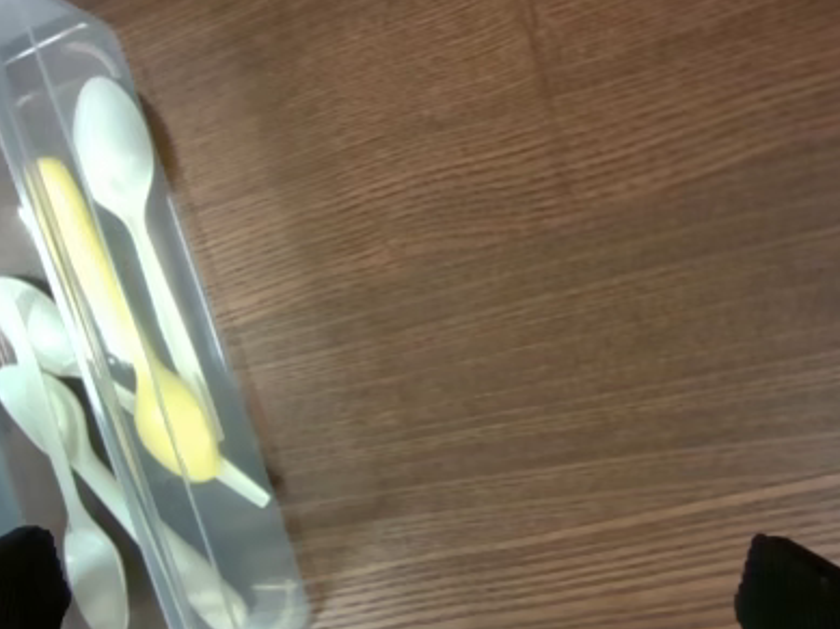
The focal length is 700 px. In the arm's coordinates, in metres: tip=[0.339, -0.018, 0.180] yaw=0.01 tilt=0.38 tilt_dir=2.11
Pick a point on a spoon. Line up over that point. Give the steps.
Spoon: at (217, 601)
Going straight down, the gripper lands at: (498, 350)
Error right in the image ≈ -0.123 m
Error up in the image ≈ -0.119 m
Image right, in the arm's axes = (cos(yaw), sin(yaw)) = (cos(0.01), sin(0.01)) = (1.000, 0.010)
Image up, in the arm's axes = (-sin(yaw), cos(yaw)) = (-0.010, 1.000)
Move = error right × image right + error up × image up = -0.123 × (1.000, 0.010) + (-0.119) × (-0.010, 1.000) = (-0.122, -0.120) m
Target = tip + move = (0.339, -0.018) + (-0.122, -0.120) = (0.217, -0.138) m
Length of the move = √((-0.122)² + (-0.120)²) = 0.171 m
Lined up before the move (within 0.02 m)? 0.171 ≥ 0.02, so no
